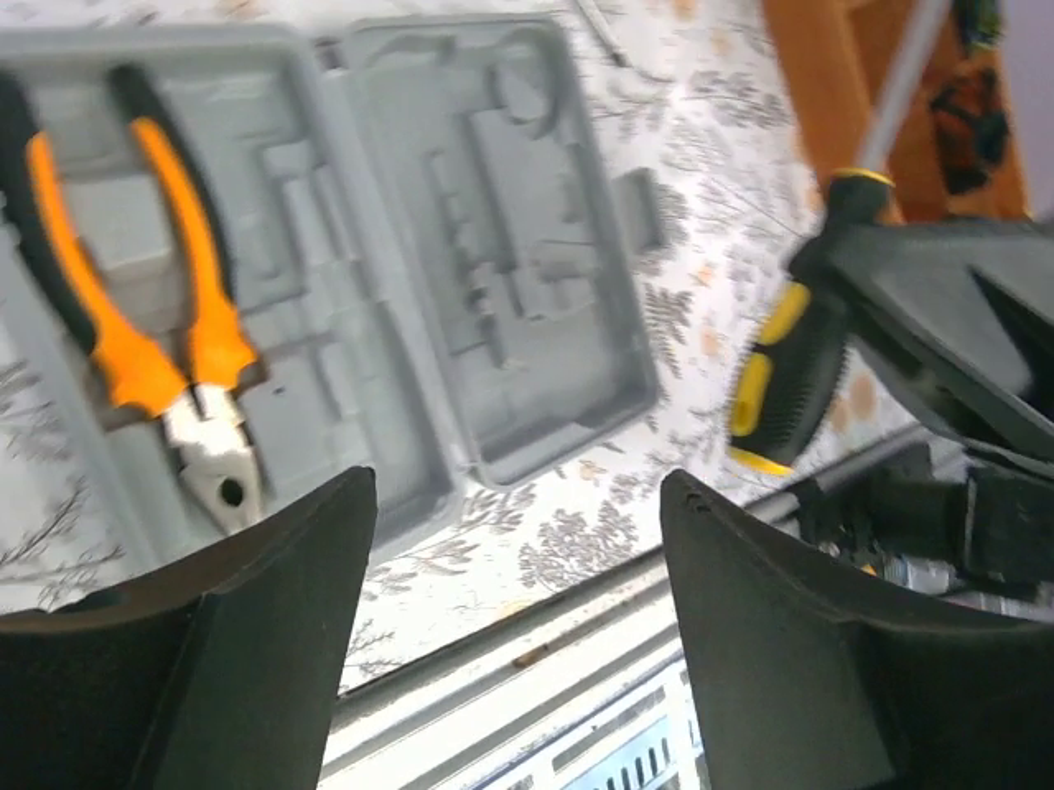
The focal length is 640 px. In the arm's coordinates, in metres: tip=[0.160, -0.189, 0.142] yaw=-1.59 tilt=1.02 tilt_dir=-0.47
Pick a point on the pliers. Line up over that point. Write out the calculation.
Pliers: pixel (203, 423)
Going straight down, the gripper lands at: (338, 451)
Error right in the image: about -0.048 m
Error up in the image: about 0.012 m
Image right, in the arm's axes = (cos(yaw), sin(yaw)) = (cos(-1.59), sin(-1.59)) = (-0.019, -1.000)
Image up, in the arm's axes = (-sin(yaw), cos(yaw)) = (1.000, -0.019)
Move = error right * image right + error up * image up = -0.048 * (-0.019, -1.000) + 0.012 * (1.000, -0.019) = (0.013, 0.048) m
New position = tip + move = (0.160, -0.189) + (0.013, 0.048) = (0.173, -0.141) m
Length of the move = sqrt(0.013^2 + 0.048^2) = 0.050 m
Lined up to begin with (within 0.02 m)? 0.050 >= 0.02, so no
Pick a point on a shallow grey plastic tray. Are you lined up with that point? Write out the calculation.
Shallow grey plastic tray: pixel (433, 242)
Going straight down, the gripper lands at: (338, 451)
Error right in the image: about 0.045 m
Error up in the image: about 0.090 m
Image right, in the arm's axes = (cos(yaw), sin(yaw)) = (cos(-1.59), sin(-1.59)) = (-0.019, -1.000)
Image up, in the arm's axes = (-sin(yaw), cos(yaw)) = (1.000, -0.019)
Move = error right * image right + error up * image up = 0.045 * (-0.019, -1.000) + 0.090 * (1.000, -0.019) = (0.089, -0.047) m
New position = tip + move = (0.160, -0.189) + (0.089, -0.047) = (0.249, -0.236) m
Length of the move = sqrt(0.089^2 + (-0.047)^2) = 0.101 m
Lined up (within 0.02 m)? 0.101 >= 0.02, so no
